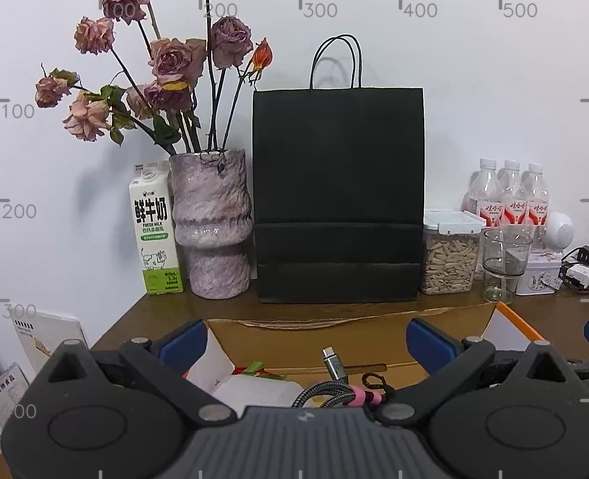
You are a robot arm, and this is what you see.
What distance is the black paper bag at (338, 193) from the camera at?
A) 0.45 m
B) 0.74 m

A

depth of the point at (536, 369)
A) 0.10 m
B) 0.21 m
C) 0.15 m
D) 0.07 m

D

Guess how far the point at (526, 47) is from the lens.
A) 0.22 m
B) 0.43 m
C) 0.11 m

B

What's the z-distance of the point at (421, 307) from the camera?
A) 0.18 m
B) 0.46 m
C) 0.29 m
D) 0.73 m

B

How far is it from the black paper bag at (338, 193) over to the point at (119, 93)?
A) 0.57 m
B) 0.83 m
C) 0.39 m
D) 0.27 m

C

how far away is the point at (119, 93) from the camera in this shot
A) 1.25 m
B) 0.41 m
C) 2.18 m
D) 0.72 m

B

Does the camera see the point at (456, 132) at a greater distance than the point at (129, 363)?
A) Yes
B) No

A

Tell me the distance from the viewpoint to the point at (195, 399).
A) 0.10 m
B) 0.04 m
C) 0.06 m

C

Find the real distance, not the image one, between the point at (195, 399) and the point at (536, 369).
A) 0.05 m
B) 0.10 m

B

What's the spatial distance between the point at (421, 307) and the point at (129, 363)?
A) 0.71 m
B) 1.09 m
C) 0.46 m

C

